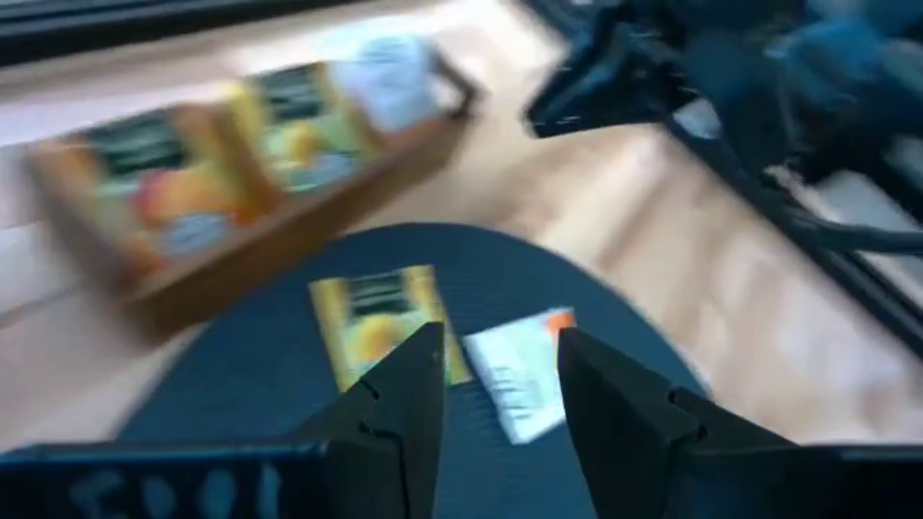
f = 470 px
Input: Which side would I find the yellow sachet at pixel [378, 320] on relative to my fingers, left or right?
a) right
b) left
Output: b
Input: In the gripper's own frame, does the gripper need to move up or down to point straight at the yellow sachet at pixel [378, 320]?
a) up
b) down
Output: b
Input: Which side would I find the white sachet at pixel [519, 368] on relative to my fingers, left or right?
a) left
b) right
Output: b
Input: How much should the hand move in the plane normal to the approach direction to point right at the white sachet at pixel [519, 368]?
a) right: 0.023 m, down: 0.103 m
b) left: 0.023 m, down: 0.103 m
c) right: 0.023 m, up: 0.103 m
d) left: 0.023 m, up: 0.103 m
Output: a
